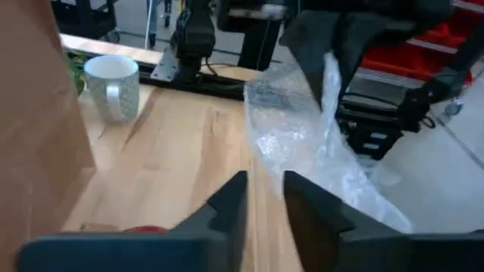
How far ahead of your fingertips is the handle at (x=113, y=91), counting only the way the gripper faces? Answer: 12.0 inches
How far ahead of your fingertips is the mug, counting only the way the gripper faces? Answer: 13.6 inches
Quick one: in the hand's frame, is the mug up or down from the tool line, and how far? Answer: 0.8 inches up
